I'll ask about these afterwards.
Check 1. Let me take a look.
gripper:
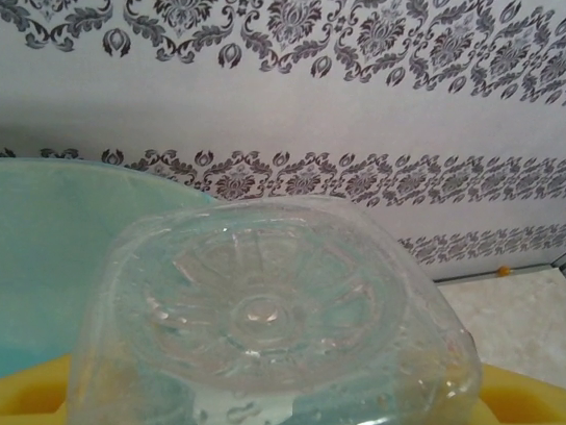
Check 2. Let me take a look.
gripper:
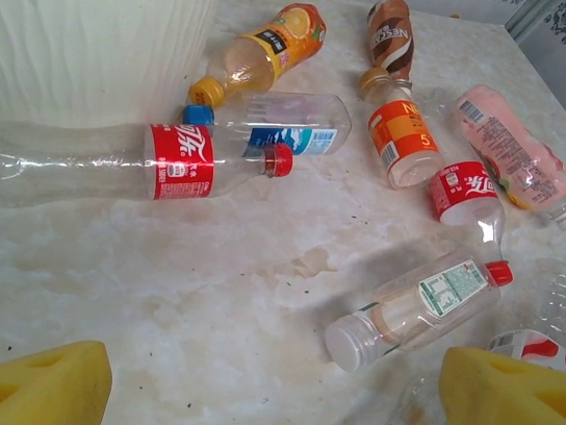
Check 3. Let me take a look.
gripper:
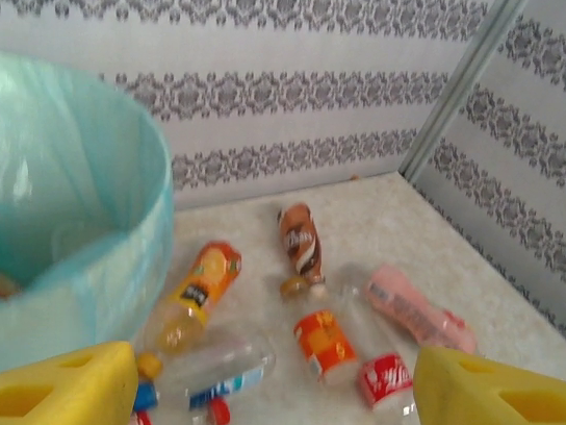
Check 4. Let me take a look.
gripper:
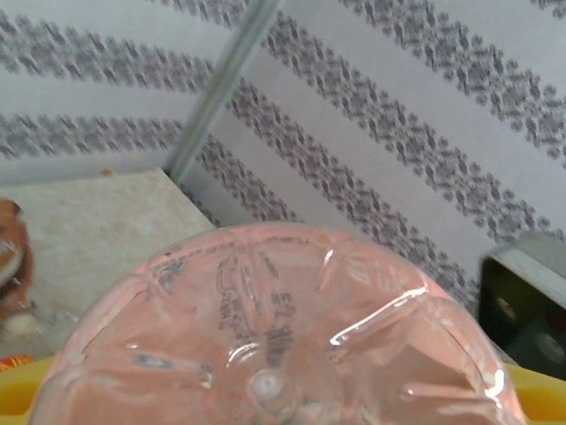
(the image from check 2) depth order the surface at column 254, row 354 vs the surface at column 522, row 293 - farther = the surface at column 522, row 293
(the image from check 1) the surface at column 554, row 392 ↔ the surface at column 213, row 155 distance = 24 cm
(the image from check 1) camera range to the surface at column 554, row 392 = 7 cm
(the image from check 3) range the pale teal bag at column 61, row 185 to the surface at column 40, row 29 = 17 cm
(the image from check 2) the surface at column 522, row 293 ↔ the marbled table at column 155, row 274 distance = 39 cm
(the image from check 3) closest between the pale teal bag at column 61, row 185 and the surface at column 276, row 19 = the pale teal bag at column 61, row 185
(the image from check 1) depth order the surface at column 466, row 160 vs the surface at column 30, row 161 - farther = the surface at column 466, row 160
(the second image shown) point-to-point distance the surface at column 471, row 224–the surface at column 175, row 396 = 35 cm
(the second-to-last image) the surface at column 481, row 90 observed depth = 82 cm
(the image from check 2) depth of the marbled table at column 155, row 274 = 32 cm
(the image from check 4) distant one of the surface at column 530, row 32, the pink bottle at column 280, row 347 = the surface at column 530, row 32
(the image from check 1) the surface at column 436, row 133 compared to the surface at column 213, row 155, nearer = the surface at column 213, row 155
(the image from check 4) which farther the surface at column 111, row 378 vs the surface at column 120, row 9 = the surface at column 120, row 9
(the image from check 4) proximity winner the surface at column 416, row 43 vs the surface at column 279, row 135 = the surface at column 416, row 43
